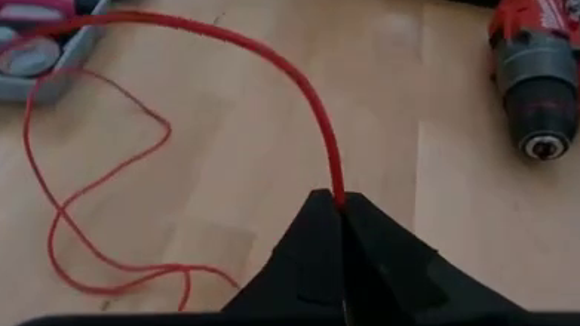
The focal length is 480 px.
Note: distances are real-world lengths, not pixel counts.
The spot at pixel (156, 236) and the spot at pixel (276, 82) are 6 in apart.
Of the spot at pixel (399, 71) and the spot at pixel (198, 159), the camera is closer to the spot at pixel (198, 159).
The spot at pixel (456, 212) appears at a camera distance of 11 in.
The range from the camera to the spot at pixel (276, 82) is 14 in.
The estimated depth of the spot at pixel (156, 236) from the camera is 10 in.
